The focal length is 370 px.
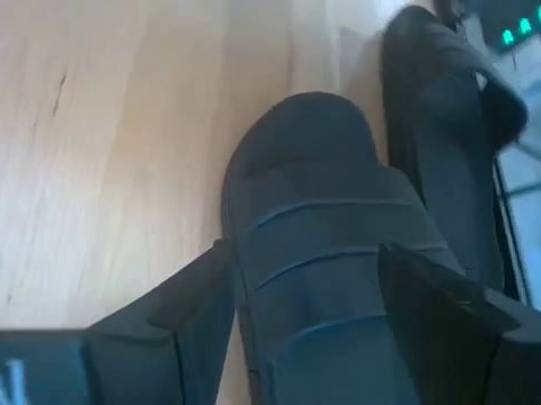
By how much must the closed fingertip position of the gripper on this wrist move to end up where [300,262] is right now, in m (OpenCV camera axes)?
(0.003, 0.005, 0.037)

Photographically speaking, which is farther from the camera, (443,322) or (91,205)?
(91,205)

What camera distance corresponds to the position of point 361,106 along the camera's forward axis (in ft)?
0.920

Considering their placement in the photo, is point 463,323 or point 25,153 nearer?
point 463,323

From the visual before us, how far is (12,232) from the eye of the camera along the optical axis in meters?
0.138

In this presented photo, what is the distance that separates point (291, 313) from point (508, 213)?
0.842 ft

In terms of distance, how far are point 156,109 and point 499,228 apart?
10.62 inches

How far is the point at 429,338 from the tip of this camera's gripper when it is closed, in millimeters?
45

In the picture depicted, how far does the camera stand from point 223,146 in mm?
203

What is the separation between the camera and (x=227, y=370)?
164 mm

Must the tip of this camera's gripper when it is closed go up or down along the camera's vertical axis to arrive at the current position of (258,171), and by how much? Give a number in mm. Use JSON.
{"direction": "up", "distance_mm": 33}

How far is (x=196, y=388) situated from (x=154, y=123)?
5.86 inches

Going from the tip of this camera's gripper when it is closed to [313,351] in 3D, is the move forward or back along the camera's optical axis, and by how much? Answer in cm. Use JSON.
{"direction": "forward", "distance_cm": 2.5}

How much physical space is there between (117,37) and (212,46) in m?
0.056

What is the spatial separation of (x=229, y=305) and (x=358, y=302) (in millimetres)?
62

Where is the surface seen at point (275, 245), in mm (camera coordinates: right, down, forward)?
(2, 18, 154)

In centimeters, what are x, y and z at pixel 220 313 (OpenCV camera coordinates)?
(-1.1, 2.5, 8.1)

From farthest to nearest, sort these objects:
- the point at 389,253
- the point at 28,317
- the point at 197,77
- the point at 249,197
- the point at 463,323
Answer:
the point at 197,77 → the point at 249,197 → the point at 28,317 → the point at 389,253 → the point at 463,323

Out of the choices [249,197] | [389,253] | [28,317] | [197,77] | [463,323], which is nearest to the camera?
[463,323]

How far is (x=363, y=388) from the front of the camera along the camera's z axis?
0.138 m

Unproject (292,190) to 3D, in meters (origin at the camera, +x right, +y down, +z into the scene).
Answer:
(0.010, -0.005, 0.161)

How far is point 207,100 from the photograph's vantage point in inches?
8.16

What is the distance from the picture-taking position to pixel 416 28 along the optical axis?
0.291 metres

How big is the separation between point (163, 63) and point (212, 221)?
0.092 meters

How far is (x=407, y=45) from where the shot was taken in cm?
28.5

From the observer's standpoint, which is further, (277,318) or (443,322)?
(277,318)

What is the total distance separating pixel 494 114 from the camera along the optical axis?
0.290m
